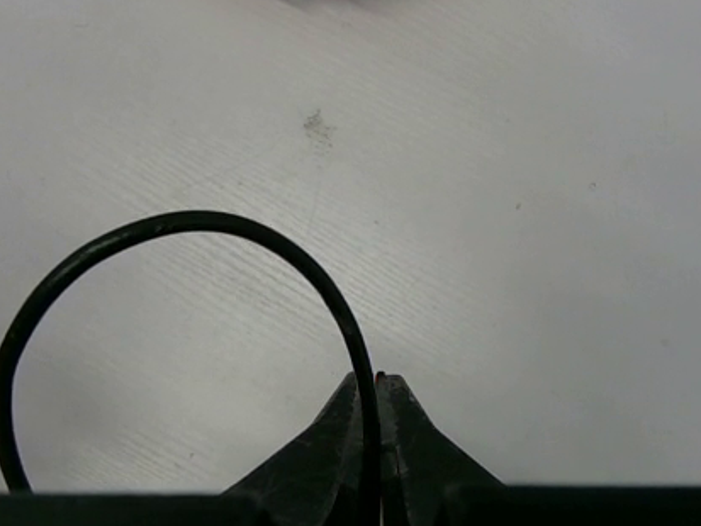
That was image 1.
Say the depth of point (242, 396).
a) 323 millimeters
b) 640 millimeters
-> a)
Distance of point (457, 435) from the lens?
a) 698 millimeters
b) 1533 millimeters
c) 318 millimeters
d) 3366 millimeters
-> c)
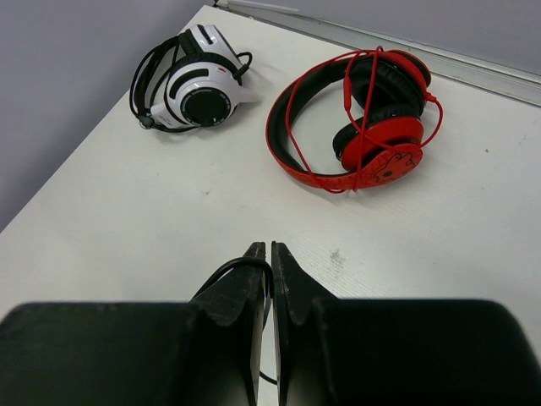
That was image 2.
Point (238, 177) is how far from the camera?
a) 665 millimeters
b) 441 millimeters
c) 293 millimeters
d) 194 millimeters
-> b)
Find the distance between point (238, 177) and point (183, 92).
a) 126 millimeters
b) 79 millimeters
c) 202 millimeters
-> a)
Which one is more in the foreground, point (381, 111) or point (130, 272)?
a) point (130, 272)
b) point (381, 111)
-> b)
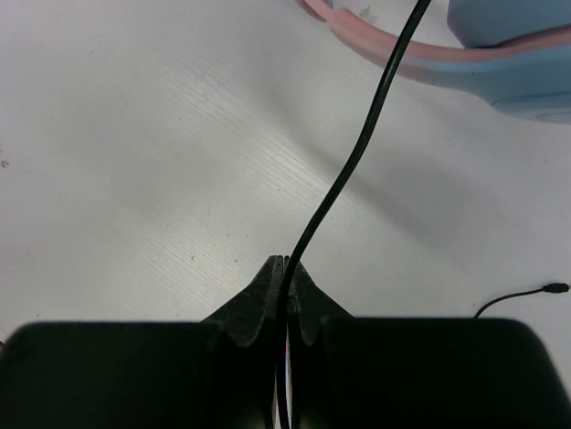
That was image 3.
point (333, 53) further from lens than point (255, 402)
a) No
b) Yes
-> b)
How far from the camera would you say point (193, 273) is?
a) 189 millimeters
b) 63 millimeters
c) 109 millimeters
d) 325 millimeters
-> d)
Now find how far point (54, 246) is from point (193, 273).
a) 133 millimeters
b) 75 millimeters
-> a)
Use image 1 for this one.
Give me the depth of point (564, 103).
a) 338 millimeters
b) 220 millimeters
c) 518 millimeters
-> a)
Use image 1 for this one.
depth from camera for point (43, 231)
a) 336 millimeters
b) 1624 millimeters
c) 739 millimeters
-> a)
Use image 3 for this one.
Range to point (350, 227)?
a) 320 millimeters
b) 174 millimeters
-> a)
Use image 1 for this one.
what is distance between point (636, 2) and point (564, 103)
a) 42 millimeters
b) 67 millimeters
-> b)
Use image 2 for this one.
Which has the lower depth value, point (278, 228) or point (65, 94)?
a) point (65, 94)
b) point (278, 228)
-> b)
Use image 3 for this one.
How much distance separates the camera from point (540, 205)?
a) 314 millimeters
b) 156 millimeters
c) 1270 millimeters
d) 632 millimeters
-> a)
